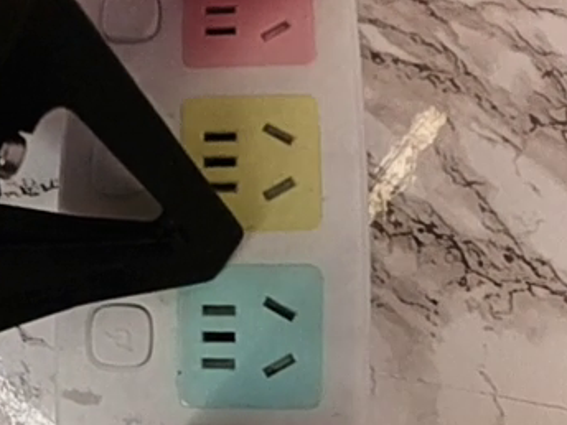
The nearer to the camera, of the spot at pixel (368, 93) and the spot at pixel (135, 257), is the spot at pixel (135, 257).
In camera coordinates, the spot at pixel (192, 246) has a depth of 11.5 centimeters.
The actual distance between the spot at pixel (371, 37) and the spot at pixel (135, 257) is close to 10.9 centimeters.
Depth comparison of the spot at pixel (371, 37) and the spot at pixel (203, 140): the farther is the spot at pixel (371, 37).
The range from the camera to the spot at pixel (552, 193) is 16.6 centimeters.
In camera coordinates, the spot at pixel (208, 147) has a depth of 13.7 centimeters.
